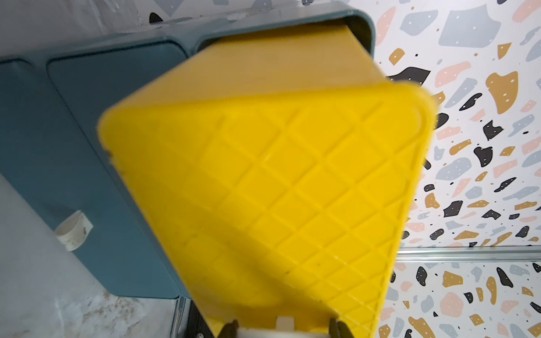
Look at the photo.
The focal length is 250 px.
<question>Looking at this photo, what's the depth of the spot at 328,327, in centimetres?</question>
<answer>8.4 centimetres.</answer>
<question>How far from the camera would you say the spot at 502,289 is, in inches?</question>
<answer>22.9 inches.</answer>
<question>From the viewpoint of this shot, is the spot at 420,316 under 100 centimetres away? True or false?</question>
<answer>True.</answer>
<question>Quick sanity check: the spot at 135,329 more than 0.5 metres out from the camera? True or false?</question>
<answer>False.</answer>
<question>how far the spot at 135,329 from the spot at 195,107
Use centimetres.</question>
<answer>29.8 centimetres.</answer>
